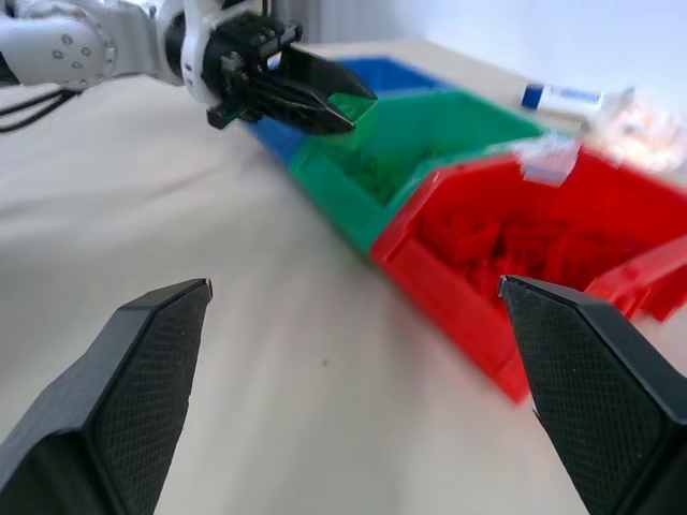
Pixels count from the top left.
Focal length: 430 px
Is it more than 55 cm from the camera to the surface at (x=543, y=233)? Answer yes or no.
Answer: No.
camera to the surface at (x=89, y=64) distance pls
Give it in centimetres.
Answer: 28 cm, roughly.
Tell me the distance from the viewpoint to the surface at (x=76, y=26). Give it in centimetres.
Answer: Roughly 26 cm from the viewpoint.
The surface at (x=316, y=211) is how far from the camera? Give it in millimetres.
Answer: 361 mm from the camera.
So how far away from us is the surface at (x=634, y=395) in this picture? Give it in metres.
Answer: Approximately 0.06 m.
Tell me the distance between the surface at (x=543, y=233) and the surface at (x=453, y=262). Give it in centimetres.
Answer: I'd say 7 cm.
